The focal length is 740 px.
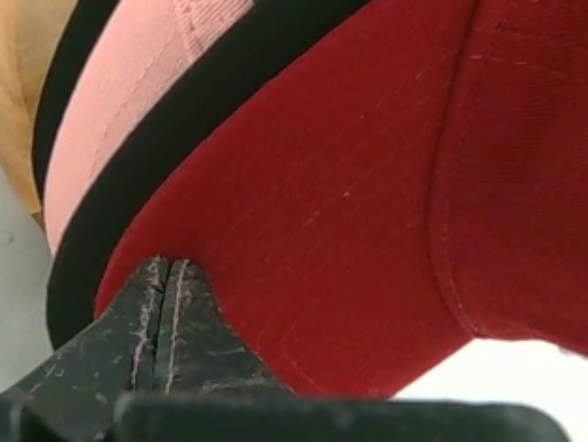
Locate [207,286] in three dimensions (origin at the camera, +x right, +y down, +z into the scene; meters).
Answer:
(-0.015, 0.011, 0.127)

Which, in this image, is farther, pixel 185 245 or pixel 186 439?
pixel 185 245

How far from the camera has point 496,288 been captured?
0.151m

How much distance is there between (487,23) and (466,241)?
4.3 centimetres

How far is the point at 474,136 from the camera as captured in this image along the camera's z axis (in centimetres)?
13.1

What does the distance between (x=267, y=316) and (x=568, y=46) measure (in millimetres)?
75

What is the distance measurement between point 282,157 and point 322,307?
0.124ft

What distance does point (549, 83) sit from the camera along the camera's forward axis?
12.1 centimetres

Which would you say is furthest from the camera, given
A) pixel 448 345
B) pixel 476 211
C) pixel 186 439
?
pixel 448 345

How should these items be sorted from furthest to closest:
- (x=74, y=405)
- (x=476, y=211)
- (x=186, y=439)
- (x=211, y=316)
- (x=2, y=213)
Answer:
1. (x=2, y=213)
2. (x=476, y=211)
3. (x=211, y=316)
4. (x=74, y=405)
5. (x=186, y=439)

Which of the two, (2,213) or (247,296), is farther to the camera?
(2,213)

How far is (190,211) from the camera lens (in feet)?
0.447

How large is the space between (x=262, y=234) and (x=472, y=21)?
0.053 metres

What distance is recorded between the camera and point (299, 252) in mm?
145

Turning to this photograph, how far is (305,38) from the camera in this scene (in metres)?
0.124

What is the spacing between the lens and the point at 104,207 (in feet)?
0.471

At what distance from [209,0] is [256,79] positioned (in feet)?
0.060

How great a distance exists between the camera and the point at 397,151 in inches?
5.25

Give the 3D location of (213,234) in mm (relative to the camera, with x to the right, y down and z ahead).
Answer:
(-16, 2, 139)

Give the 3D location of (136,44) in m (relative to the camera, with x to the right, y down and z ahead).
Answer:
(-0.031, -0.035, 0.142)

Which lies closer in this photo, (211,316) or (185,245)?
(211,316)

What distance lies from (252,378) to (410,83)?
0.199ft

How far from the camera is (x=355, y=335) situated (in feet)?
0.529
